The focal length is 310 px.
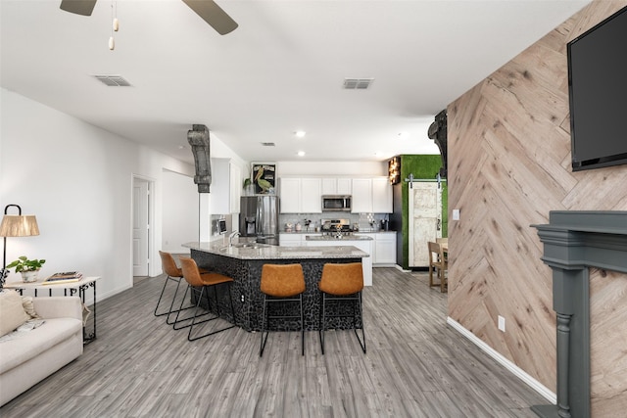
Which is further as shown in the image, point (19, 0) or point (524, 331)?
point (524, 331)

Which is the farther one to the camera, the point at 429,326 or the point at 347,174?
the point at 347,174

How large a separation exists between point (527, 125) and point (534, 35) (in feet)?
2.19

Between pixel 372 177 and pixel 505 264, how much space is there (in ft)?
17.2

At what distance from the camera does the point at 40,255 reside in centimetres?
387

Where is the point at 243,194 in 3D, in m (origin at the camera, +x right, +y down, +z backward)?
(-1.71, -0.36, -7.64)

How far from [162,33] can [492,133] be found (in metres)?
2.99

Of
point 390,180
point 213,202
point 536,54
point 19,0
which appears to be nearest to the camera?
point 19,0

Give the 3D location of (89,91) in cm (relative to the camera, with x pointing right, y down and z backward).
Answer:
(-244, -128, -341)

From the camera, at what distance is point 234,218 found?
698cm

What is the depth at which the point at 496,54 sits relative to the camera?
104 inches

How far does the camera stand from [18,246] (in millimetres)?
3572

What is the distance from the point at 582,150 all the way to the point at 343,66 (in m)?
1.90

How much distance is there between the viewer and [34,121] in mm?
3725

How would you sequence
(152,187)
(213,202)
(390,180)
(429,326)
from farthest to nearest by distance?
1. (390,180)
2. (152,187)
3. (213,202)
4. (429,326)

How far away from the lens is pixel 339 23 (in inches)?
85.9

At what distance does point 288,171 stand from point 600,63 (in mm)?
6849

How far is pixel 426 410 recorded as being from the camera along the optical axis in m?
2.27

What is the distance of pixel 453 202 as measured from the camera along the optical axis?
152 inches

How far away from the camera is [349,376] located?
2732 millimetres

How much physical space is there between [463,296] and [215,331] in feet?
9.71

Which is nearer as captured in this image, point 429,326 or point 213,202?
point 429,326

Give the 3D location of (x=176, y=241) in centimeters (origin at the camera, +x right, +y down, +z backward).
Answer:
(-428, 101, -981)
